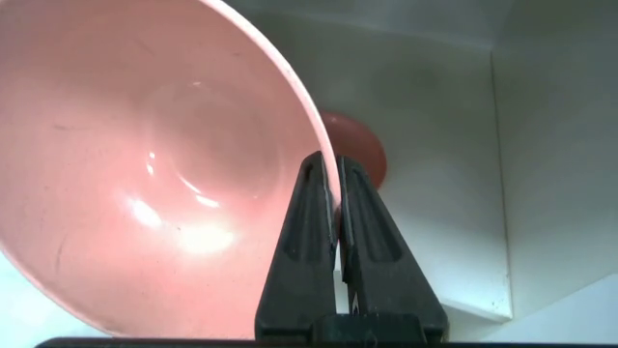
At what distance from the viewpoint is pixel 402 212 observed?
368mm

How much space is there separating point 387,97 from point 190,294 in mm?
426

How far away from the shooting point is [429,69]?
0.526m

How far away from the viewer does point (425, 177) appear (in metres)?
0.405

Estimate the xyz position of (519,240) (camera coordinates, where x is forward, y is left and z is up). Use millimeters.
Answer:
(321, -212, -67)

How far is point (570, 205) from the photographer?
0.835 ft

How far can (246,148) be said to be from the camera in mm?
154

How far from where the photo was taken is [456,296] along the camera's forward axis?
0.312 m

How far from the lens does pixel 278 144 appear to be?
0.472ft

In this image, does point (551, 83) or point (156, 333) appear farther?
point (551, 83)

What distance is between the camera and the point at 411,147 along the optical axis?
0.439m

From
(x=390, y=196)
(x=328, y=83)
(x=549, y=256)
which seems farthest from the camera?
(x=328, y=83)

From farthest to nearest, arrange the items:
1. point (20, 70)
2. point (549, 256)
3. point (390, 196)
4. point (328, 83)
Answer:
point (328, 83)
point (390, 196)
point (549, 256)
point (20, 70)

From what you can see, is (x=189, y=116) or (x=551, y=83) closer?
(x=189, y=116)

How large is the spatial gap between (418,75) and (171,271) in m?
0.487

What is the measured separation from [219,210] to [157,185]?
3.6 cm

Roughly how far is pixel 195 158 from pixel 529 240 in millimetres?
310

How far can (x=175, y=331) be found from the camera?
0.145 metres

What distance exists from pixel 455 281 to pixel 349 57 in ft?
1.277

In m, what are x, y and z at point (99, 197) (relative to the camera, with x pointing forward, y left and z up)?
(0.157, 0.105, -0.011)

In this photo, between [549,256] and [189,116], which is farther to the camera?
[549,256]

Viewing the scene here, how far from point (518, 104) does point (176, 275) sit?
0.442m

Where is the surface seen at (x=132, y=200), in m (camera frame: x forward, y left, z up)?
(0.165, 0.093, -0.013)
